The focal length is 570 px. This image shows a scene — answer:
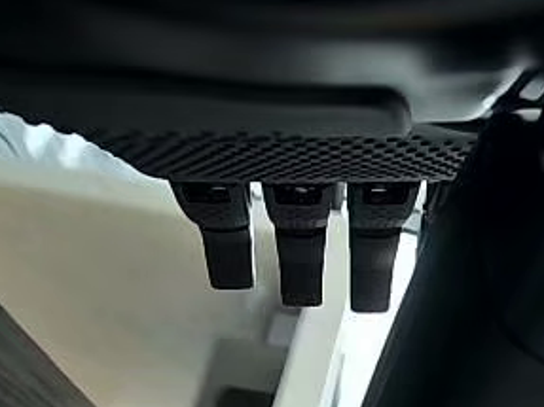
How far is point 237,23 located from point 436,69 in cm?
2.1

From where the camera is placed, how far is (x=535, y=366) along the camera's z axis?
0.059 meters

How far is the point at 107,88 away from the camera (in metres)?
0.071

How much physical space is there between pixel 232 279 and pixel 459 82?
0.136 metres

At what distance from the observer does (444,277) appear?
66 mm

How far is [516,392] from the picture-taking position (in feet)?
0.200

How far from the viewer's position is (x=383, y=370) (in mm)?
78

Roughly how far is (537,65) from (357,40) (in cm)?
1.9

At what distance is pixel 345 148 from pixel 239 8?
0.032m

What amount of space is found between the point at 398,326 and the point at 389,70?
3.3 cm

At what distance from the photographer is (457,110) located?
0.220ft

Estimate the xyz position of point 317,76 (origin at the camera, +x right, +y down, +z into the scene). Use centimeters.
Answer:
(0.5, -1.3, 6.4)

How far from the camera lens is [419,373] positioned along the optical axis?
0.069 m

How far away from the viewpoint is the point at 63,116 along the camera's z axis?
0.257 feet

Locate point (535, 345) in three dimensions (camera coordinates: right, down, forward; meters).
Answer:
(0.029, 0.015, 0.058)

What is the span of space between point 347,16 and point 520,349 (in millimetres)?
39

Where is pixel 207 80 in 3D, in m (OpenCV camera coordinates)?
(-0.007, -0.013, 0.067)

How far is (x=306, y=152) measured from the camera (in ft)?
0.310
